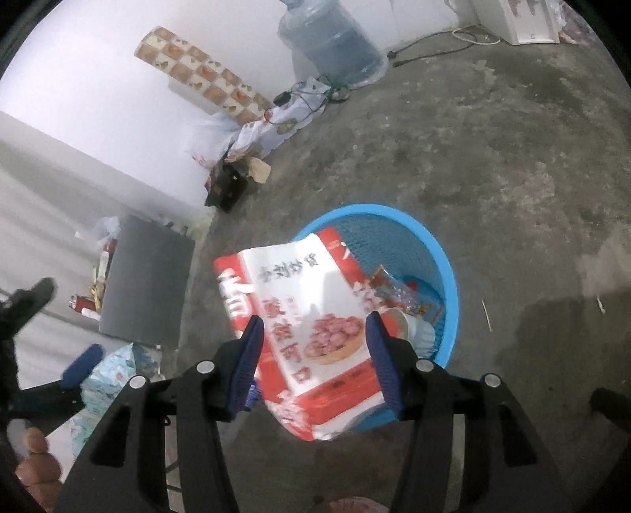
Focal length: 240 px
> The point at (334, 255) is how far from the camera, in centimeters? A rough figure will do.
Around 27 centimeters
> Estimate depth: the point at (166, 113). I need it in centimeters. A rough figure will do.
Around 91 centimeters
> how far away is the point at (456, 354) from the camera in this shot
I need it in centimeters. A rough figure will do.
Around 32 centimeters
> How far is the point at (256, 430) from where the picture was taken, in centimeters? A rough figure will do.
Around 53 centimeters
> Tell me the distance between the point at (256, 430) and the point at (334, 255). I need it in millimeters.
Around 557 millimeters
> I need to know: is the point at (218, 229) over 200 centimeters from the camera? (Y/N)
N
